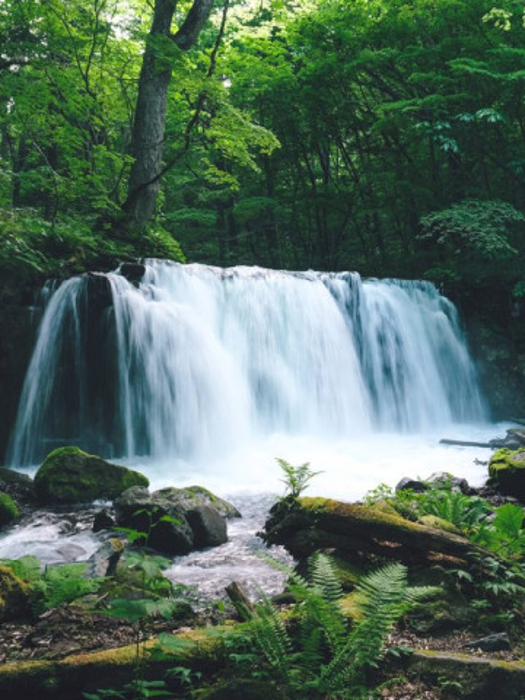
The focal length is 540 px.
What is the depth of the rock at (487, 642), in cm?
315.6
